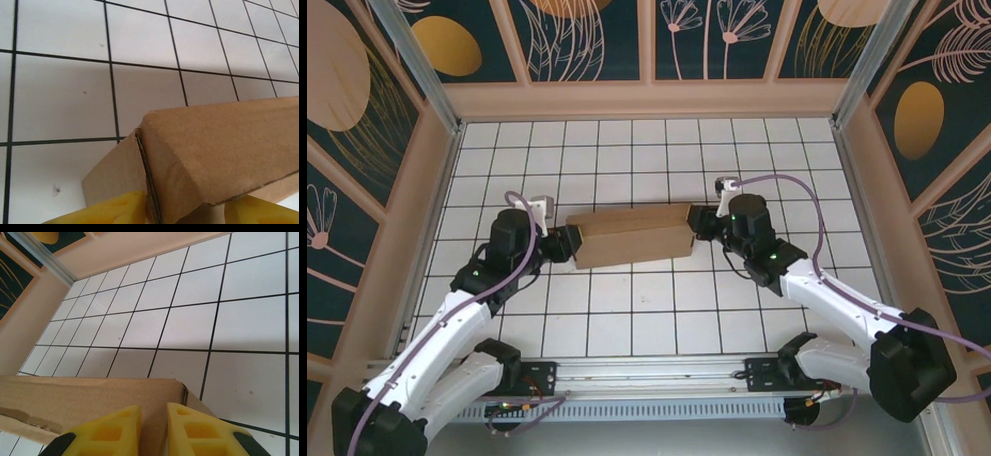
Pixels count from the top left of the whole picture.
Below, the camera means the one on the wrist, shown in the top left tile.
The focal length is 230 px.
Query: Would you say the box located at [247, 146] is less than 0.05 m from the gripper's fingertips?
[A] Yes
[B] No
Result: A
